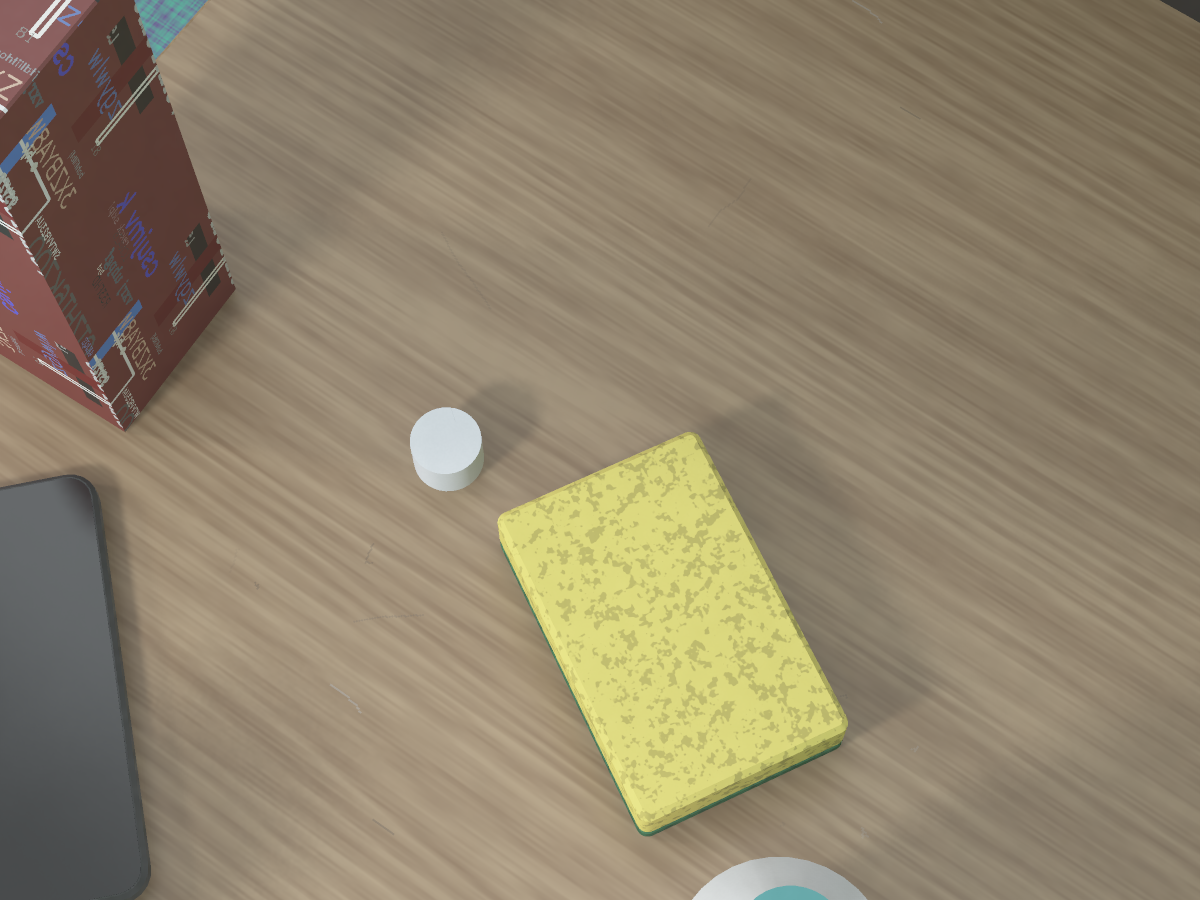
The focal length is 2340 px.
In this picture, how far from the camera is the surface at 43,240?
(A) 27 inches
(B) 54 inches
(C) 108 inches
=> (A)
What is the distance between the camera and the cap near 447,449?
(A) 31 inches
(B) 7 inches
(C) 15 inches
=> (A)
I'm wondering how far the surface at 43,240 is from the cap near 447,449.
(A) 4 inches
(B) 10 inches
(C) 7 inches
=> (C)
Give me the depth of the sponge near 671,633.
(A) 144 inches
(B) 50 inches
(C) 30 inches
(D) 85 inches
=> (C)
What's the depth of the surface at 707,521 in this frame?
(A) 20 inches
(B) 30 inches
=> (B)
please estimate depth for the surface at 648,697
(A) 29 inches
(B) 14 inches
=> (A)
